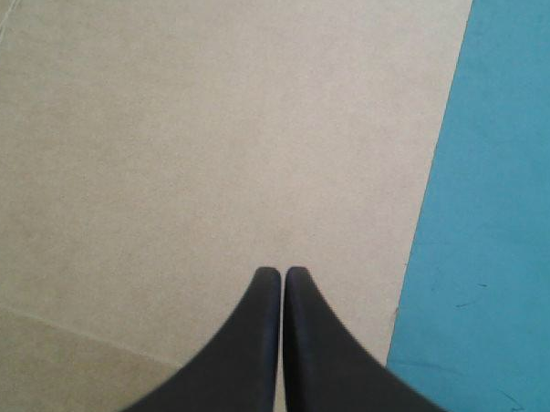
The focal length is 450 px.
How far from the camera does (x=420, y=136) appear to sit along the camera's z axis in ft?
0.895

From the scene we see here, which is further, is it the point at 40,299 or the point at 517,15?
the point at 517,15

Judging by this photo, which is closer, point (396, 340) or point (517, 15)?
point (396, 340)

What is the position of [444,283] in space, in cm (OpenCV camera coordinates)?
(9.5, 4.3, 25.7)

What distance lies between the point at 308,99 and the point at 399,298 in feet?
0.422

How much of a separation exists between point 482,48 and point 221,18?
0.552 ft

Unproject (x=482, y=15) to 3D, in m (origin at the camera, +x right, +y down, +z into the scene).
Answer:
(0.135, -0.124, 0.289)

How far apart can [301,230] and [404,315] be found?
73 mm

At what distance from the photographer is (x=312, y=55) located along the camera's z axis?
281 mm

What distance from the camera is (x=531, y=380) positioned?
0.249 m

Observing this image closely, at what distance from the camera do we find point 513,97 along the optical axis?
27.9cm

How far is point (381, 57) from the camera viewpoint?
28.2cm

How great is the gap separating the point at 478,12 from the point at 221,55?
16.9 centimetres

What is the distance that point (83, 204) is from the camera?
260 millimetres

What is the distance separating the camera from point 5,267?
252mm

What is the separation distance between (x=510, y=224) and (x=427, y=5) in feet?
0.488

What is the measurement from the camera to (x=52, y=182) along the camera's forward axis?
26.2 cm

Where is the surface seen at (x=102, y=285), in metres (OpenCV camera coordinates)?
(-0.094, 0.043, 0.251)

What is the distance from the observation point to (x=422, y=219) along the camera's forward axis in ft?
0.864

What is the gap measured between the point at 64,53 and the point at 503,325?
30.3 centimetres
